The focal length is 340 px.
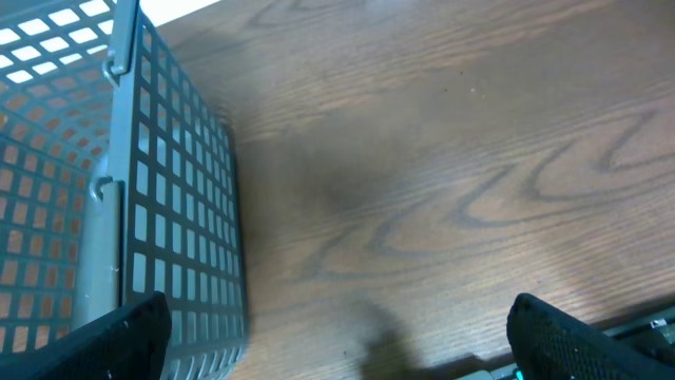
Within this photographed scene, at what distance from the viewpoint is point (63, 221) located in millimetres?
463

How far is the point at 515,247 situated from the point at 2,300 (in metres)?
0.584

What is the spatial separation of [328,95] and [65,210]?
0.410m

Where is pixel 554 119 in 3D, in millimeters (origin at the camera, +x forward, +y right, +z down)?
(463, 292, -97)

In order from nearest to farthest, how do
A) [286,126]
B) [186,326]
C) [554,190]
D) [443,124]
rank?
1. [186,326]
2. [554,190]
3. [443,124]
4. [286,126]

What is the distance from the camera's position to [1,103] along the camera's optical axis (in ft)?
1.334

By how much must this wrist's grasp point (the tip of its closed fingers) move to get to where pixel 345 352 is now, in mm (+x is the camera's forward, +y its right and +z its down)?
(312, 7, 158)

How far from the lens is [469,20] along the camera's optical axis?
21.48 inches

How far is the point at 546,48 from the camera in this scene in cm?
50.3

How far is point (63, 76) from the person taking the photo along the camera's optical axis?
15.91 inches

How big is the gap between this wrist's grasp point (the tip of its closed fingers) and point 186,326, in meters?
0.225

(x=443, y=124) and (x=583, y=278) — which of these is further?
(x=443, y=124)

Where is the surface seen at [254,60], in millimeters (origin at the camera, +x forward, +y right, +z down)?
(596, -149, -227)

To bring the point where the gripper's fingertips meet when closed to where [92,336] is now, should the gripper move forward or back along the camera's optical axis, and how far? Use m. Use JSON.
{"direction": "back", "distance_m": 0.027}

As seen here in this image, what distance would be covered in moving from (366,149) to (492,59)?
23.6cm

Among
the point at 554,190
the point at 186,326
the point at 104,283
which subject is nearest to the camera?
the point at 104,283

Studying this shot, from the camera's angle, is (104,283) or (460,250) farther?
(460,250)

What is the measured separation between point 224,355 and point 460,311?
26.5 cm

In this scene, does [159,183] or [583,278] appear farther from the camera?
[583,278]

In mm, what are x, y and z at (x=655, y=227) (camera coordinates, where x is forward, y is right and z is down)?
(395, 367, 43)

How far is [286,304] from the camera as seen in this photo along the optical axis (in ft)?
1.438

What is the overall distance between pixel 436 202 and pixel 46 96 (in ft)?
1.678

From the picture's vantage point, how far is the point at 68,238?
0.461 meters

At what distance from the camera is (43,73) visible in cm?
39.7

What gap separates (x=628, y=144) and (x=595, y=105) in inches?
2.60

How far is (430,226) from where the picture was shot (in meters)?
0.441

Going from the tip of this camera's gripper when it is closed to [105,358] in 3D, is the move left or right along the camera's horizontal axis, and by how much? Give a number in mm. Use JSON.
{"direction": "left", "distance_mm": 49}
